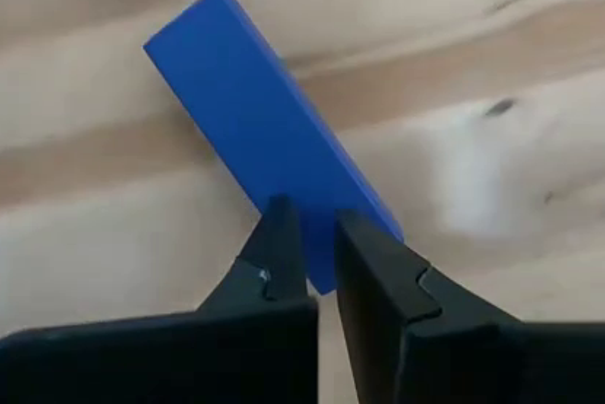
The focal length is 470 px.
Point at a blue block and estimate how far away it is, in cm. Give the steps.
Position in the image: (226, 76)
Endpoints: (229, 170), (314, 110)
Size in pixels = sqrt((314 - 229)^2 + (170 - 110)^2) = 104 px
Physical size: about 2.3 cm
Depth = focal length * physical size / size in pixels = 470 * 2.3 / 104 = 10.4 cm
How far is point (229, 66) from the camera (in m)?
0.10
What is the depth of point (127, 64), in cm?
12.4
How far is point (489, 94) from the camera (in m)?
0.12
